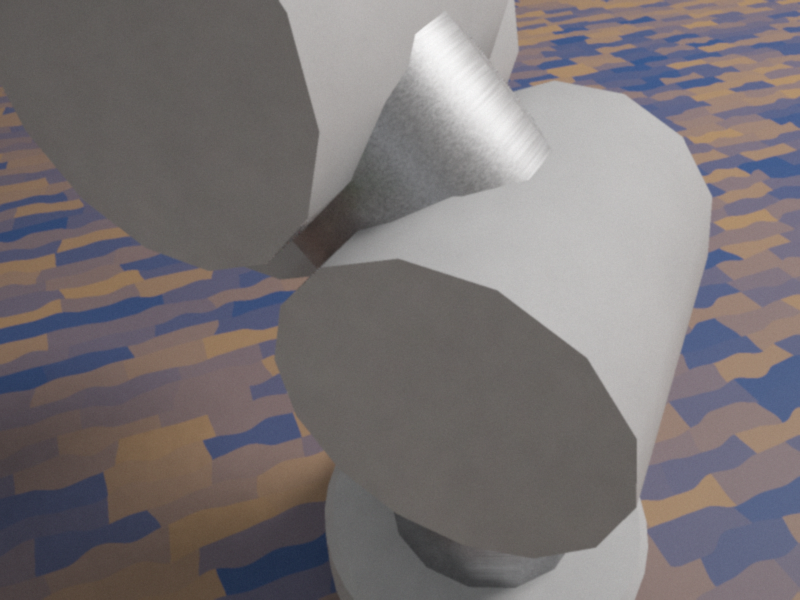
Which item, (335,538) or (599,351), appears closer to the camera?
(599,351)

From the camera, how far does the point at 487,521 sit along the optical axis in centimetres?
20.0

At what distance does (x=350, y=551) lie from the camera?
27.9 centimetres

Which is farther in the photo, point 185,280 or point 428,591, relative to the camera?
point 185,280

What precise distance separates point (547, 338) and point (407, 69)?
7.9 centimetres

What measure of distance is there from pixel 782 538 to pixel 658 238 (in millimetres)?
218

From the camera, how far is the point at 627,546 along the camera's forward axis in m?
0.28

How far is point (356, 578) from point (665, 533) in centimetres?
15.6

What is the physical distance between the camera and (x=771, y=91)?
2.391 feet

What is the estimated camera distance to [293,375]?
203mm

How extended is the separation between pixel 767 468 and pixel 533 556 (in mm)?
218

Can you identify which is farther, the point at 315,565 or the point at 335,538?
the point at 315,565

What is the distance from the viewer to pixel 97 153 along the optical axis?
0.18m

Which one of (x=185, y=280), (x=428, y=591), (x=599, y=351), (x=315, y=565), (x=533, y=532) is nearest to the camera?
(x=599, y=351)

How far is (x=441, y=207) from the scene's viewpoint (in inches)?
6.72

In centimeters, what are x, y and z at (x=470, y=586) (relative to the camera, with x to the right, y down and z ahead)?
(2.8, 11.5, 26.7)

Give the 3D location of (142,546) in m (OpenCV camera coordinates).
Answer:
(-0.124, 0.119, 0.319)

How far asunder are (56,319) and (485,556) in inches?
13.25

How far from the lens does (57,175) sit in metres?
0.59

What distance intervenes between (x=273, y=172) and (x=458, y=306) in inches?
2.12

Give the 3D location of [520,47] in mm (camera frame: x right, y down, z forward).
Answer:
(152, -318, 836)

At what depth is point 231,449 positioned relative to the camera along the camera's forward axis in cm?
36.2

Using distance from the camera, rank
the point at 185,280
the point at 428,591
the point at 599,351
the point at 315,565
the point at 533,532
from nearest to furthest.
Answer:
the point at 599,351 < the point at 533,532 < the point at 428,591 < the point at 315,565 < the point at 185,280
